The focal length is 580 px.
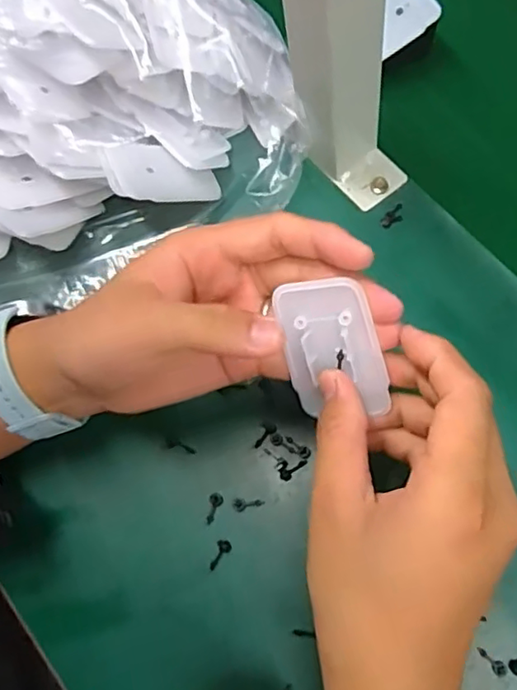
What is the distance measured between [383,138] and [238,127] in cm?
10.5

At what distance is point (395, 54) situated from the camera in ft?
1.297

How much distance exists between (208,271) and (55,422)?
11.6 centimetres

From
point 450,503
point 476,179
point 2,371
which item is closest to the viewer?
point 450,503

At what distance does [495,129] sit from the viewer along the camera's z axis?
0.408 metres

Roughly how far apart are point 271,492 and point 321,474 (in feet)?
0.364

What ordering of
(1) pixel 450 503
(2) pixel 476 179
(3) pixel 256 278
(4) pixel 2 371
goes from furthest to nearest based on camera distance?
(2) pixel 476 179
(4) pixel 2 371
(3) pixel 256 278
(1) pixel 450 503

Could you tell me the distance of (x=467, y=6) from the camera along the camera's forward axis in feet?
1.303

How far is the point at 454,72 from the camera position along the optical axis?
40.8cm

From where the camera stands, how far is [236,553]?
0.325 m

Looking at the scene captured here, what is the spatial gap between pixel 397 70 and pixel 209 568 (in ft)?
1.168

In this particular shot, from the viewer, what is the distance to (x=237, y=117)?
40.5 cm

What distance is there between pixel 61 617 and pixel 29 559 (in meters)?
0.037

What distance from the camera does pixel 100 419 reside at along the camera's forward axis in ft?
1.167

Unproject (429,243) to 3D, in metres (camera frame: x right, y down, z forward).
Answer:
(0.112, -0.065, 0.363)

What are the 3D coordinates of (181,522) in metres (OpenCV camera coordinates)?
(-0.040, 0.101, 0.335)

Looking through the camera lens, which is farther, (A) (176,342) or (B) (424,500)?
(A) (176,342)

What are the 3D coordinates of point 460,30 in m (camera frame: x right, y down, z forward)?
(0.147, -0.224, 0.402)

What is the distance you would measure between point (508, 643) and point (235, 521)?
0.522ft

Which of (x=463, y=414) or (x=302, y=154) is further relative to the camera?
(x=302, y=154)

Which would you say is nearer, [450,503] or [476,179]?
[450,503]

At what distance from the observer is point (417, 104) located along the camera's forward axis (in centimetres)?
41.4

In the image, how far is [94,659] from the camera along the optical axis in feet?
1.047
